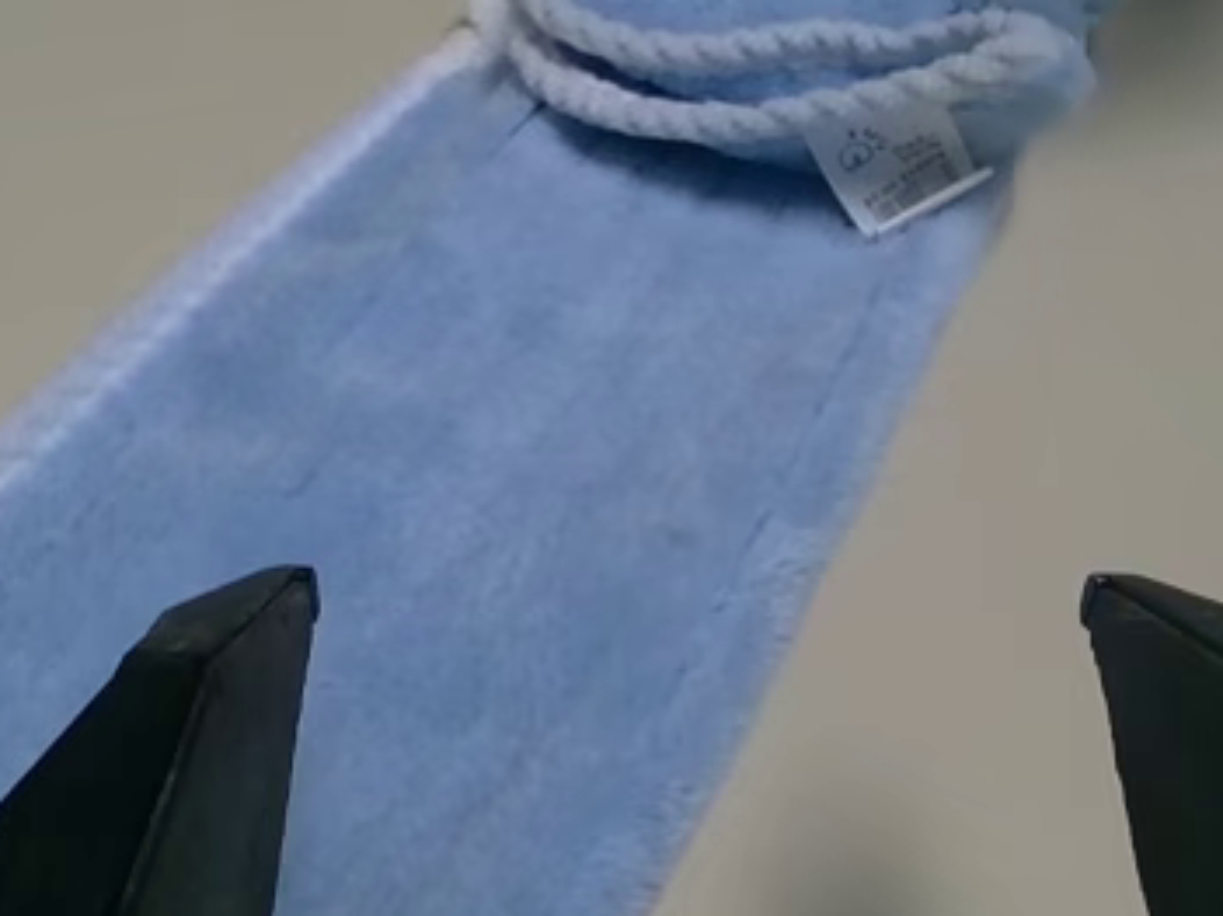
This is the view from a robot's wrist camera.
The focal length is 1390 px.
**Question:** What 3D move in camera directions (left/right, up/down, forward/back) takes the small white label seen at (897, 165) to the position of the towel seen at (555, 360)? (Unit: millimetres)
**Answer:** Left by 55 mm, down by 33 mm, back by 20 mm

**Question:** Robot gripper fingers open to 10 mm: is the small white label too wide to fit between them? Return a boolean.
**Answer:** True

